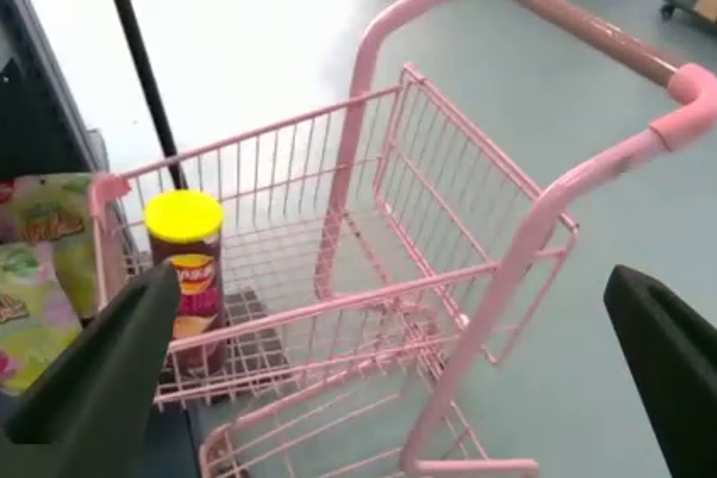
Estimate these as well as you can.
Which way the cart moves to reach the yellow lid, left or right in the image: left.
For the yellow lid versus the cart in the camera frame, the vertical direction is up.
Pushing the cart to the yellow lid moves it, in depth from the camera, closer
